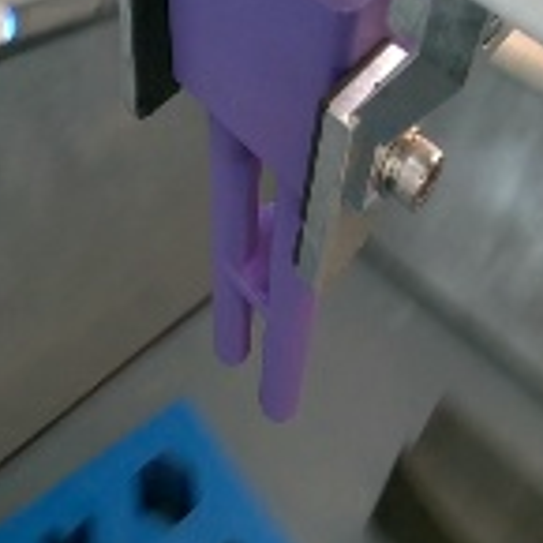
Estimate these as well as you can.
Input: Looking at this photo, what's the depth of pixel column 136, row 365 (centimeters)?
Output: 49.8
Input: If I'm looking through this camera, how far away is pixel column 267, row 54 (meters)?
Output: 0.123
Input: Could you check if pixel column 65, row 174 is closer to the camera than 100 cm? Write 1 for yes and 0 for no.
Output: 1
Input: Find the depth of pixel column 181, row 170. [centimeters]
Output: 54.4
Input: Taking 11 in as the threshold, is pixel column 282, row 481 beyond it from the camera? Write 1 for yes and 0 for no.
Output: 1
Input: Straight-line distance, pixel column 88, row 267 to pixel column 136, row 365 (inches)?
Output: 3.1
